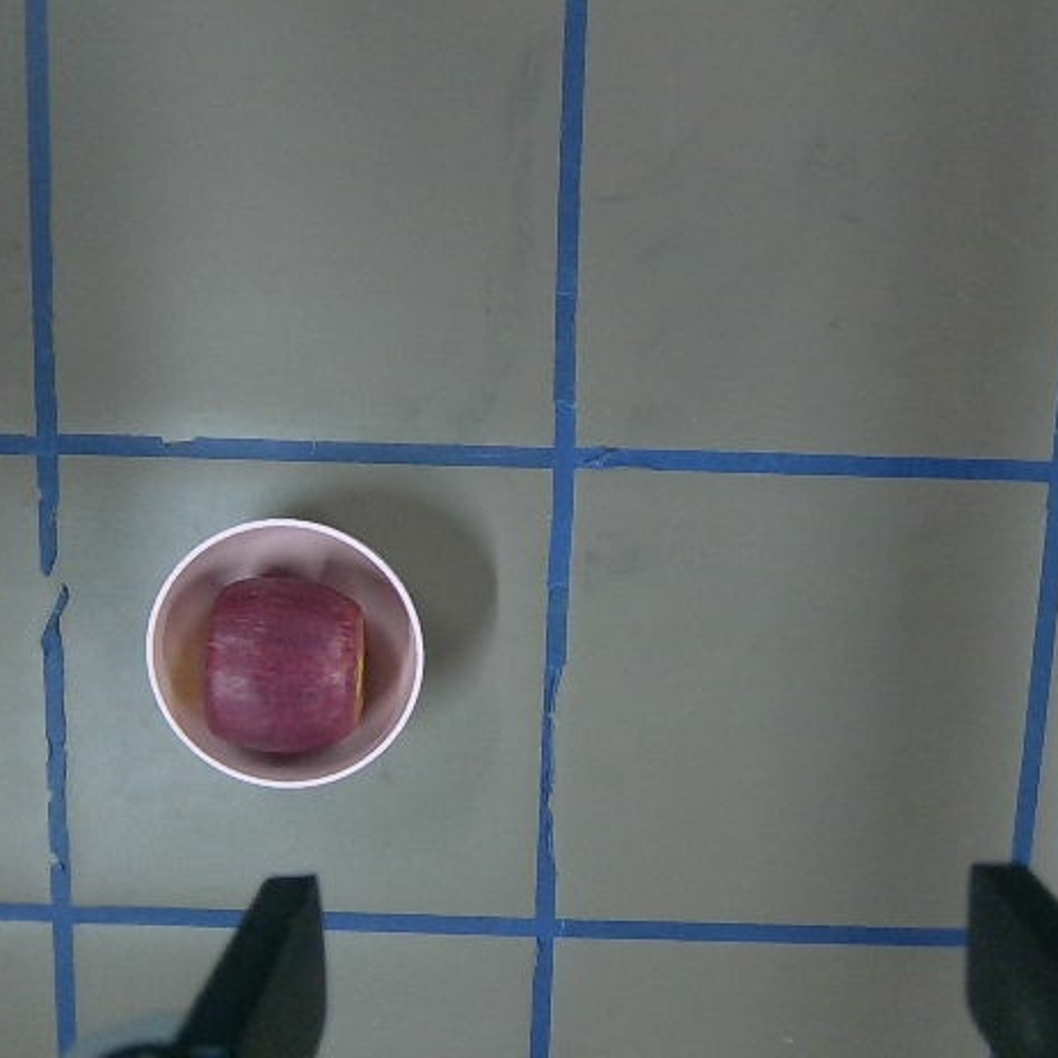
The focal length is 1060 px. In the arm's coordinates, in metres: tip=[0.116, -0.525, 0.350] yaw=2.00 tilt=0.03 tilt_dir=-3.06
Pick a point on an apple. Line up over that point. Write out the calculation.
Apple: at (282, 661)
Where the gripper would land: (584, 577)
Error right in the picture ≈ -0.132 m
Error up in the picture ≈ -0.025 m
Picture right, in the arm's axes = (cos(yaw), sin(yaw)) = (cos(2.00), sin(2.00)) = (-0.416, 0.909)
Picture up, in the arm's axes = (-sin(yaw), cos(yaw)) = (-0.909, -0.416)
Move = error right × picture right + error up × picture up = -0.132 × (-0.416, 0.909) + (-0.025) × (-0.909, -0.416) = (0.078, -0.110) m
Target = tip + move = (0.116, -0.525) + (0.078, -0.110) = (0.194, -0.635) m
Distance to move = √(0.078² + (-0.110)²) = 0.135 m
Lined up before moving (within 0.02 m)? 0.135 ≥ 0.02, so no
